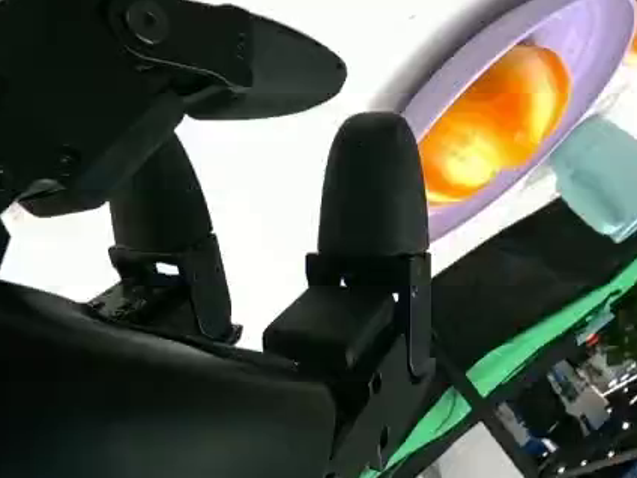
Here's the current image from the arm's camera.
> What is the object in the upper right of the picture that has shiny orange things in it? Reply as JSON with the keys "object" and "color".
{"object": "dish", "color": "light purple"}
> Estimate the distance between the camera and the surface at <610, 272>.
97.3 centimeters
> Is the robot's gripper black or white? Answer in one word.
Black
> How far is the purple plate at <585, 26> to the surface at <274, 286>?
23.7 centimeters
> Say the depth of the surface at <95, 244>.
23.1 centimeters
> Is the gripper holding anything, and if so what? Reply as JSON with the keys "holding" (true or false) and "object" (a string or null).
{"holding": false, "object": null}
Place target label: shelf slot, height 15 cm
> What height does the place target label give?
15 cm
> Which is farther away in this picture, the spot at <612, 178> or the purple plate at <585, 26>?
The spot at <612, 178>
